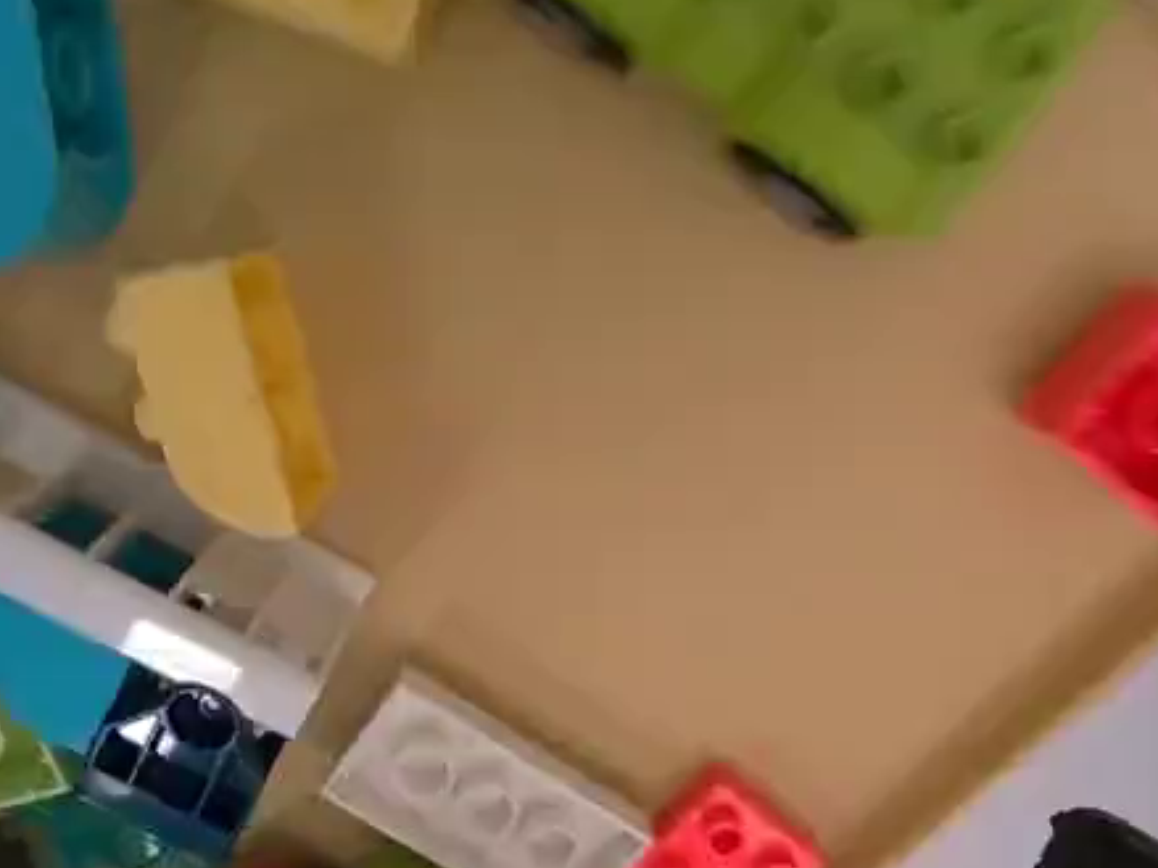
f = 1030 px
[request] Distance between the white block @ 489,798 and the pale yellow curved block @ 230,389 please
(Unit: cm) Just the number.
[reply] 9.7
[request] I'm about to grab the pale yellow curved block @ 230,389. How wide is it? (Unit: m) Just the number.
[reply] 0.031
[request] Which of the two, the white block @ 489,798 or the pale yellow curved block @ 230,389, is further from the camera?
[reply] white block
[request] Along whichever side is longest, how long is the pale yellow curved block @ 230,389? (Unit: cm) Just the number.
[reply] 4.7
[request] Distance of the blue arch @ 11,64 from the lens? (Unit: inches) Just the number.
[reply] 6.1
